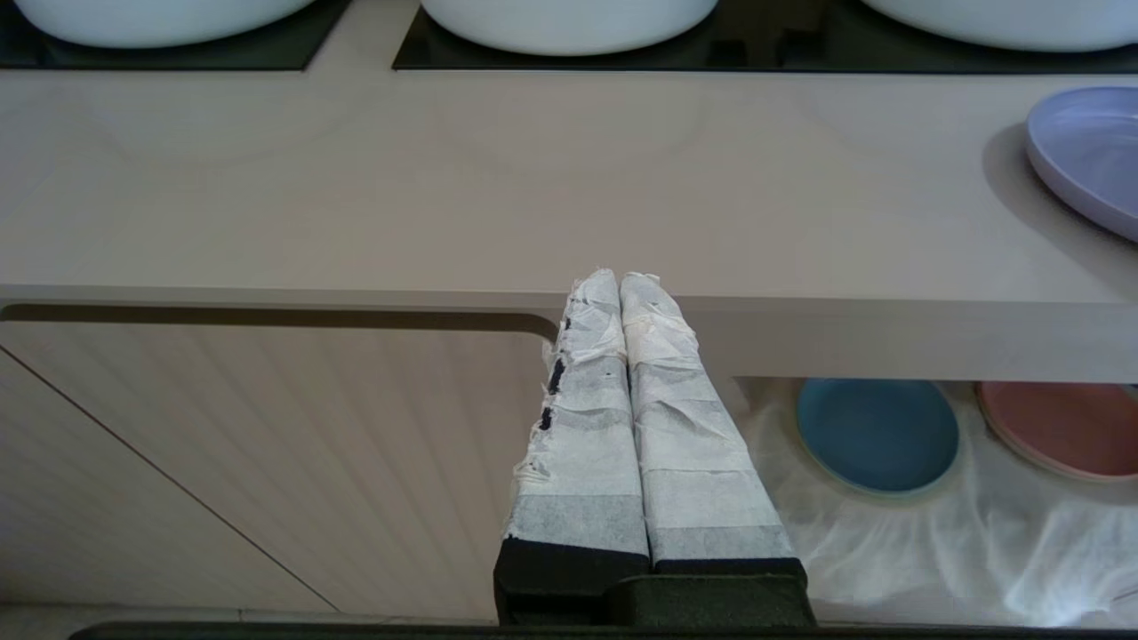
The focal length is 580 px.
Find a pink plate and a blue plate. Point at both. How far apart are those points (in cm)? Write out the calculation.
Pink plate: pixel (1062, 426), depth ≈ 70.9 cm
Blue plate: pixel (876, 435), depth ≈ 71.8 cm
Gap in the image plane ≈ 22.8 cm
Depth gap = 71.8 - 70.9 = 0.9 cm
Total distance = √(gap in the image plane² + depth gap²) = √(22.8² + 0.9²) = 22.8 cm
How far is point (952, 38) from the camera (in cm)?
52.6
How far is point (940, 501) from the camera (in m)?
0.669
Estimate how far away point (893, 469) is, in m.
0.687
